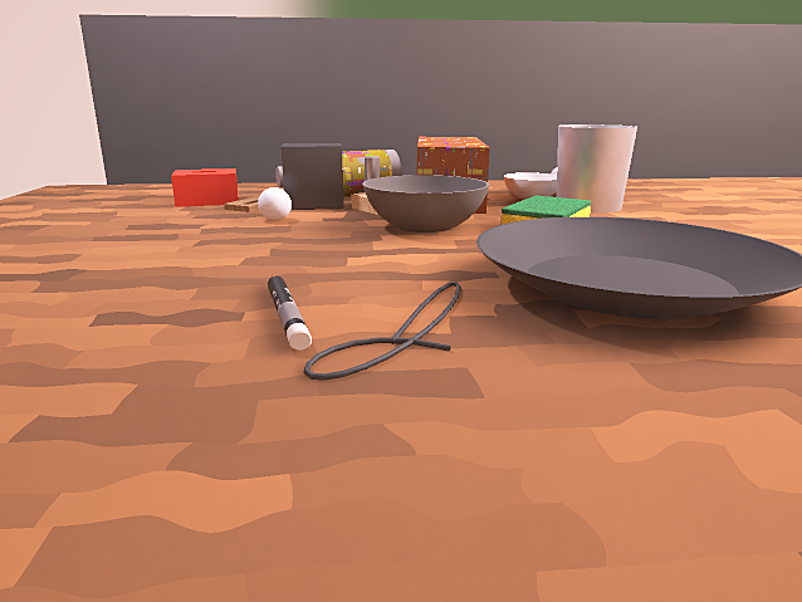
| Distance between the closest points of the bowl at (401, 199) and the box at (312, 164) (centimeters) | 8 centimeters |
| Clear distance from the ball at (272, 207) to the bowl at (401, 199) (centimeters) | 10 centimeters |
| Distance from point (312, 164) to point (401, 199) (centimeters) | 21 centimeters |
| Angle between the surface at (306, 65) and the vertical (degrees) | 0 deg |
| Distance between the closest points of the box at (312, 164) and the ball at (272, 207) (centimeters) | 5 centimeters |
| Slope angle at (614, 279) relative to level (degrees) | 0 deg |
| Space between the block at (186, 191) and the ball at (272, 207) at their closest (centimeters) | 12 centimeters |
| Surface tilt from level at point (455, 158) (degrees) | 90 deg |
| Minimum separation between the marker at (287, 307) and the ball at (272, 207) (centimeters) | 24 centimeters |
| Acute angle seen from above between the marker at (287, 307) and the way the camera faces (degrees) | 18 deg |
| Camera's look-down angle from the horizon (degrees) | 19 deg |
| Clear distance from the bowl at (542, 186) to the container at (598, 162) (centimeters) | 1 centimeter |
